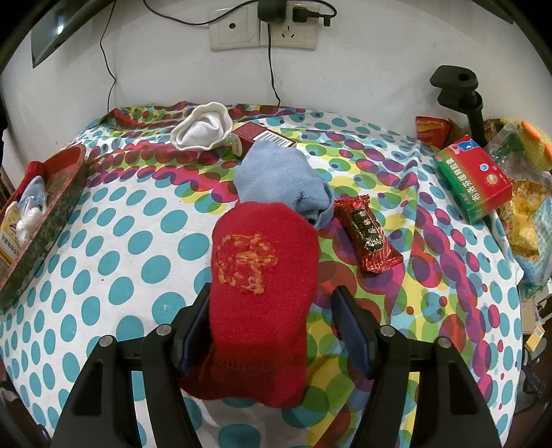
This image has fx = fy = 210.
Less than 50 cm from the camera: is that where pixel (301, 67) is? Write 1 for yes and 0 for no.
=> 1
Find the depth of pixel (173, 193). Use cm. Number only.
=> 18.6
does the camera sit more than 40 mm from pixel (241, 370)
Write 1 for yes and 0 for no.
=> 1
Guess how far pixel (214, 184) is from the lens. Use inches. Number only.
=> 7.5
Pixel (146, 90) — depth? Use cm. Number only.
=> 30.3
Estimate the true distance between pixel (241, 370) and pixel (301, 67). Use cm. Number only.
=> 36.8
